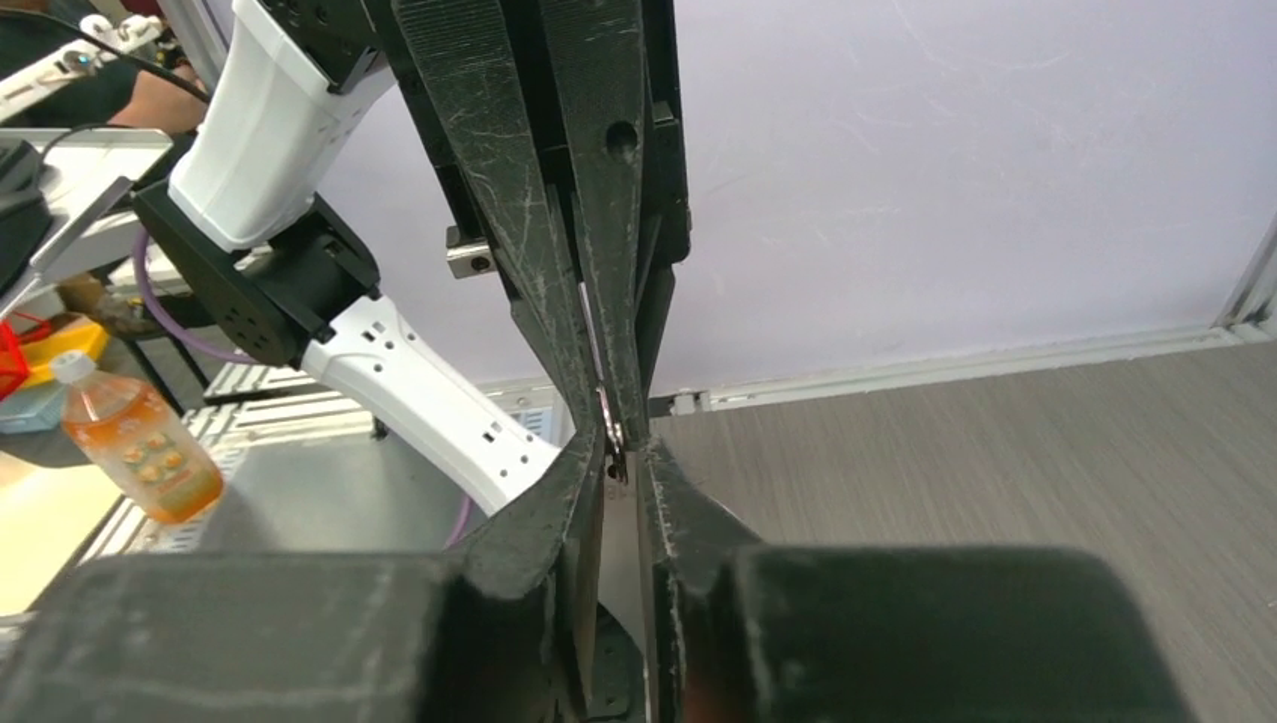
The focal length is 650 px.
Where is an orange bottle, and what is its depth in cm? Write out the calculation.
Position in the image: (121, 422)
Endpoints: (60, 355), (199, 510)
Apparent span = sqrt((199 - 60)^2 + (510 - 355)^2) = 208 px
Physical span: about 19.8 cm
Depth = focal length * physical span / apparent span = 650 * 19.8 / 208 = 61.9 cm
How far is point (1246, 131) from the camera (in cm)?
62.6
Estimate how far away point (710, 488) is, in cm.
63.9
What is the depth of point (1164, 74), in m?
0.590
